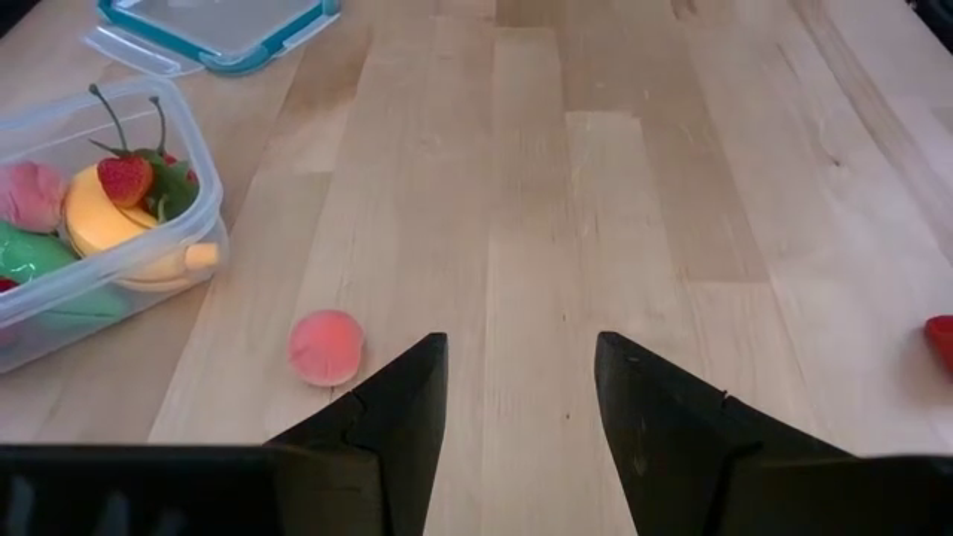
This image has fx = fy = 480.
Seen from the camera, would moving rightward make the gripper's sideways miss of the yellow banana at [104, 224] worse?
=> Yes
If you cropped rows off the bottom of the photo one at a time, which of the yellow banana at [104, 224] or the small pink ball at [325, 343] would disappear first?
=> The small pink ball
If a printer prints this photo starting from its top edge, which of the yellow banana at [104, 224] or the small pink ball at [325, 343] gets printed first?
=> The yellow banana
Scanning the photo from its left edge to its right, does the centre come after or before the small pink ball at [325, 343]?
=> After
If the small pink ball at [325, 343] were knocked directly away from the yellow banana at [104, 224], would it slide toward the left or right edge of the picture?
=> Right
